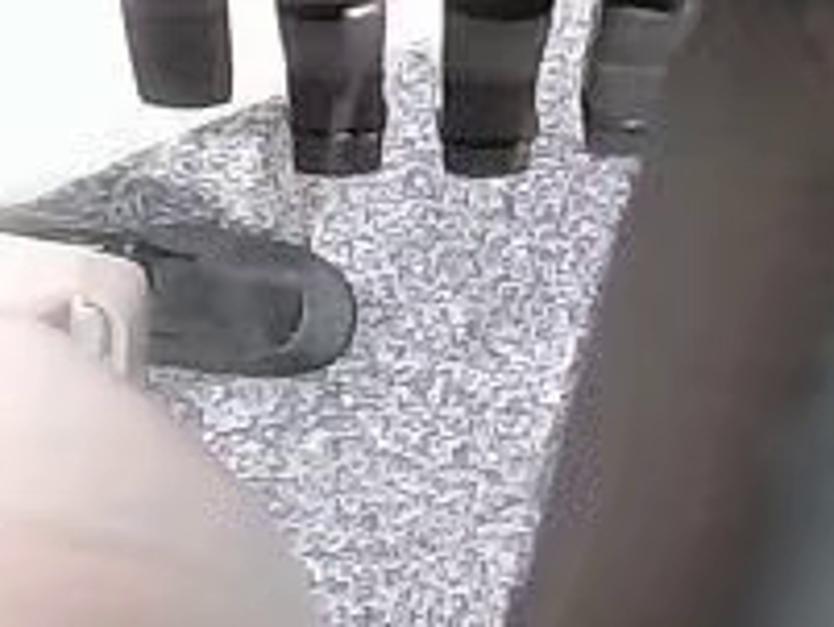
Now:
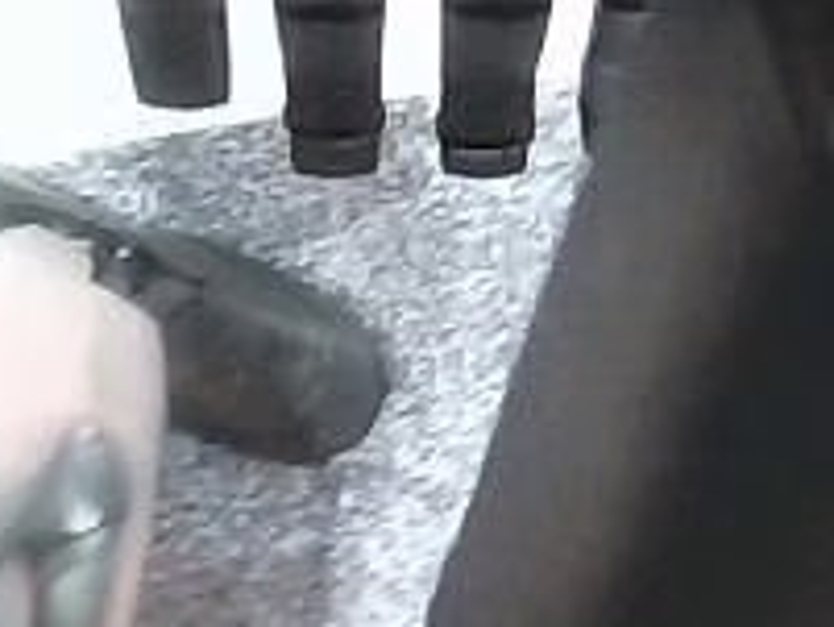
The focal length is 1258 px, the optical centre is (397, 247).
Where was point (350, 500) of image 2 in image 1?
[351, 399]
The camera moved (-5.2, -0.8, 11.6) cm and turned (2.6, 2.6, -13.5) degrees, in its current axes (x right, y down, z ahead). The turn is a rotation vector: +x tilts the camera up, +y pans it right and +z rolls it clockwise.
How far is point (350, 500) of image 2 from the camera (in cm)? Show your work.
Match in image 1: (351, 399)
Lens distortion: small
With the camera's turn undone = (351, 399) rotated by (-2.6, -2.6, 13.5) degrees = (252, 436)
Disparity in x = 252 - 350 = -98 px
Pixels from centre = 252 - 397 = -145 px
Depth = (focal length · move right - pixels from centre · move ahead) / disparity = (1258 · (-5.2) - (-145) · 11.6) / (-98) = (-6541.6 - (-1682)) / (-98) = -4859.6 / (-98) = 49.6 cm
